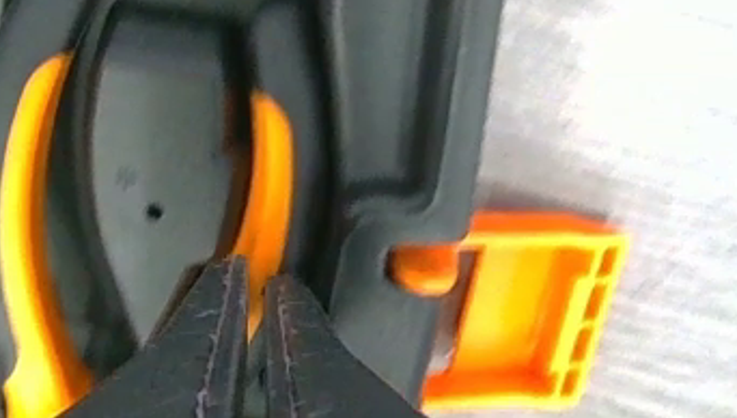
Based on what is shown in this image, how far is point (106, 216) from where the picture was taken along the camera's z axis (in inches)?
6.11

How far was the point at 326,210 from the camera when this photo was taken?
5.89 inches

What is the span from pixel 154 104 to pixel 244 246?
1.08 inches

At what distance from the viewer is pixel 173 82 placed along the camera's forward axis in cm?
14.8

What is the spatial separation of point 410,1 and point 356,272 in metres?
0.04

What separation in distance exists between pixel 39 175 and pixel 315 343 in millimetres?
64

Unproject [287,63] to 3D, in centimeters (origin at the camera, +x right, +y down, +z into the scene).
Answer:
(-1.3, -2.3, 14.4)

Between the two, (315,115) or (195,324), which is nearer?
(195,324)

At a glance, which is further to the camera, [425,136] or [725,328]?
[725,328]

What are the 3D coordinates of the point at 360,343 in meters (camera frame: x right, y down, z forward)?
(-0.002, 0.022, 0.151)

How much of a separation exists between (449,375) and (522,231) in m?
0.03

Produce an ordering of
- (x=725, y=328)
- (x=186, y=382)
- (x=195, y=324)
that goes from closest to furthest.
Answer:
(x=186, y=382) < (x=195, y=324) < (x=725, y=328)

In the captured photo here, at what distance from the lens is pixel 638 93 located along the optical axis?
0.17 m

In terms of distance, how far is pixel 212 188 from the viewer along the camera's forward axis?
154mm

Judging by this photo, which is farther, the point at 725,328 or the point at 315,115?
the point at 725,328

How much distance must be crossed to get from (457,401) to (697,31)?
0.08 m

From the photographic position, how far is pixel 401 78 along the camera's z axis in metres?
0.14

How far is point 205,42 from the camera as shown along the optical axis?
0.486ft

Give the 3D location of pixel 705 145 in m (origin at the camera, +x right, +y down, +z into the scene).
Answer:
(0.060, -0.012, 0.176)

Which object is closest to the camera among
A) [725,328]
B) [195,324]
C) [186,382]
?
[186,382]

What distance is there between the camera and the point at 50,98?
0.14m

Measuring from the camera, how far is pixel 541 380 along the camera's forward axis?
0.18 meters
